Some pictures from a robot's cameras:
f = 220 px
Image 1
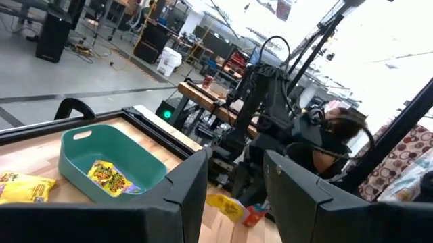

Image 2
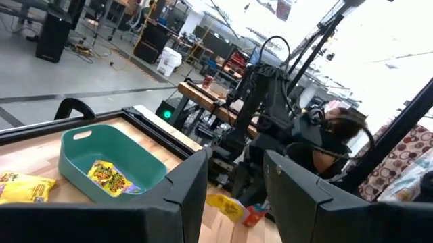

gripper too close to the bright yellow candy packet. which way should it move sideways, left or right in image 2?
right
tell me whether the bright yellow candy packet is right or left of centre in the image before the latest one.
left
